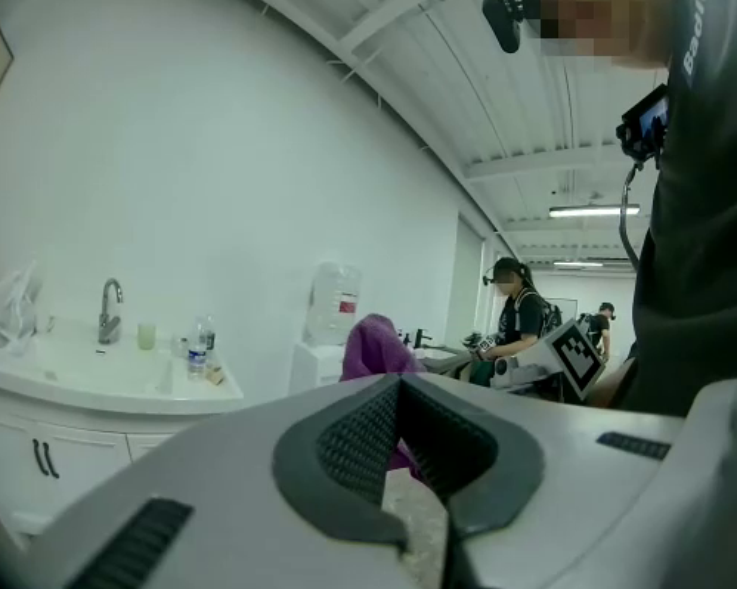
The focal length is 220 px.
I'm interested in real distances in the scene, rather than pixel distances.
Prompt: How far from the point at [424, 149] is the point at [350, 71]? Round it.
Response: 1.1 m

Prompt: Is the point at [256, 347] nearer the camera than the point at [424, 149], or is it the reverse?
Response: the point at [256, 347]

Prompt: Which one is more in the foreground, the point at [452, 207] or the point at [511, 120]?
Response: the point at [511, 120]

